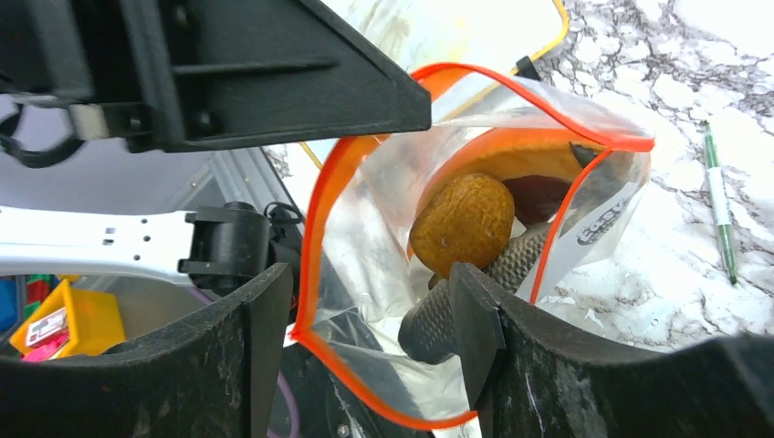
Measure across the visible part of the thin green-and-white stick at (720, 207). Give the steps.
Physical size ~ 13.5 cm
Opposite edges: (706, 121), (733, 284)
Apparent size = sqrt((733 - 706)**2 + (284 - 121)**2) = 165 px
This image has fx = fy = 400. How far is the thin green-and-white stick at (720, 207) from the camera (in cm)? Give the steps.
Depth = focal length * physical size / apparent size = 400 * 13.5 / 165 = 32.7 cm
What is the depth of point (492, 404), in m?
0.094
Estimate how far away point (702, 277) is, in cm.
30.1
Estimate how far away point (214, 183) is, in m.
0.619
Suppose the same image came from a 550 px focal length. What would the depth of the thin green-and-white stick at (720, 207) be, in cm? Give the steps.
Depth = focal length * physical size / apparent size = 550 * 13.5 / 165 = 45.0 cm
